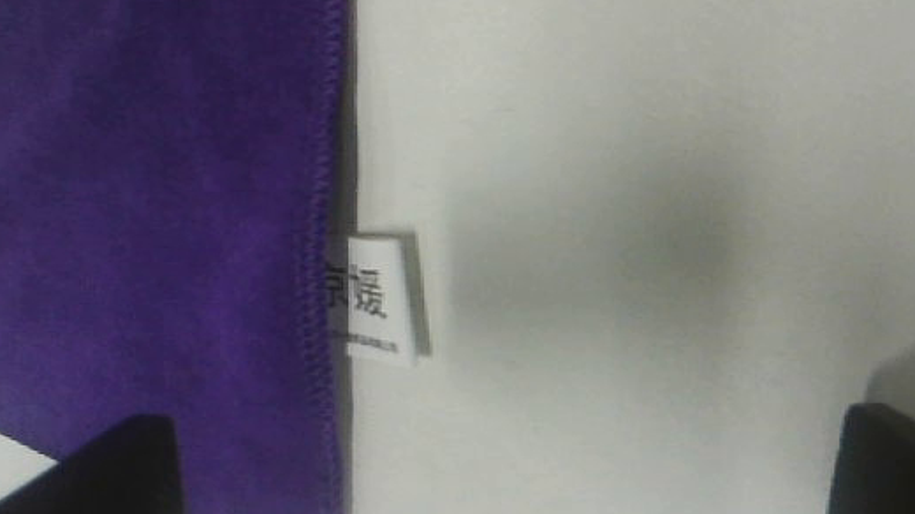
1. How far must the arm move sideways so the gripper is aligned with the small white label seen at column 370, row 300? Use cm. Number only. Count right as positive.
-2.2
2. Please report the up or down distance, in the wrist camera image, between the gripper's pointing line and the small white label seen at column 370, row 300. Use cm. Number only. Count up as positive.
0.9
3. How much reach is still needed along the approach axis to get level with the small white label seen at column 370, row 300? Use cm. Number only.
3.8
